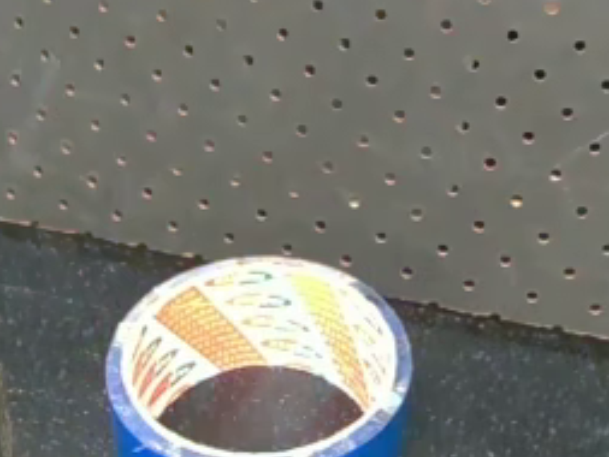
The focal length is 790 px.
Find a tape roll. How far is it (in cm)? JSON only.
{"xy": [278, 313], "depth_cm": 27.9}
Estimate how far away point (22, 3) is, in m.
0.341
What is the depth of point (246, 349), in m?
0.289
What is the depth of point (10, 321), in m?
0.308
